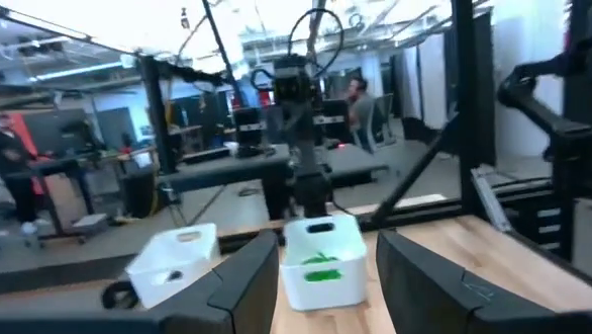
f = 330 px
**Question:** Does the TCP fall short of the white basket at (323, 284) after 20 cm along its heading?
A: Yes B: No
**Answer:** A: Yes

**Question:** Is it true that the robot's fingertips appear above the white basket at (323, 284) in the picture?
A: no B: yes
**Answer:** B: yes

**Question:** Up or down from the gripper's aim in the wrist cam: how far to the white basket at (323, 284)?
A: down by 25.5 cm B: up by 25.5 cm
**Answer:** A: down by 25.5 cm

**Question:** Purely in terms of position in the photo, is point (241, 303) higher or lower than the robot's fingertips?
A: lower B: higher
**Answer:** A: lower

